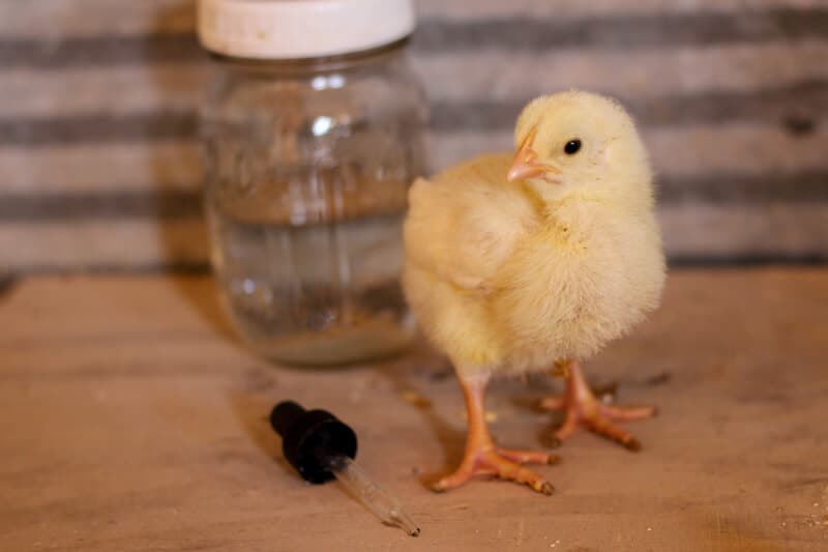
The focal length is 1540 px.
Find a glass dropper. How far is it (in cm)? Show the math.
Pixel: (333, 459)
Edge pixels: (274, 406), (417, 535)
Apparent size = √((417 - 274)² + (535 - 406)²) = 193 px
Real size ≈ 5.7 cm
Depth = focal length × real size / apparent size = 1540 × 5.7 / 193 = 45.5 cm
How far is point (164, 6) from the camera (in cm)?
57.3
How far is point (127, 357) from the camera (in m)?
0.55
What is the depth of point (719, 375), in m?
0.51
